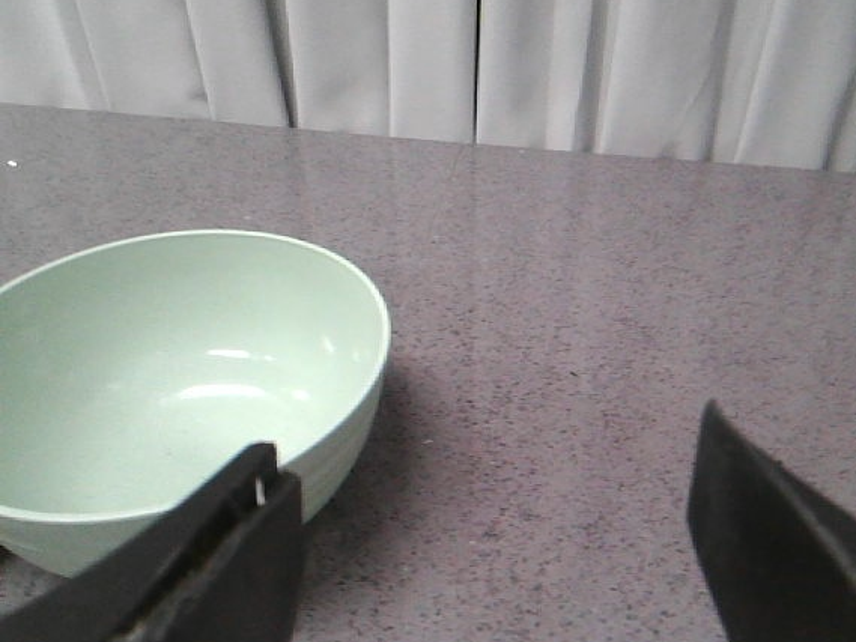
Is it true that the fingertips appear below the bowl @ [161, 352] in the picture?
Yes
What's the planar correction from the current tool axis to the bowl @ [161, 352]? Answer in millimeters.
Left by 182 millimeters and down by 110 millimeters
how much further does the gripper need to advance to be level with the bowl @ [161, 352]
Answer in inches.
11.0 inches
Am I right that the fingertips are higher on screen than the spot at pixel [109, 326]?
No
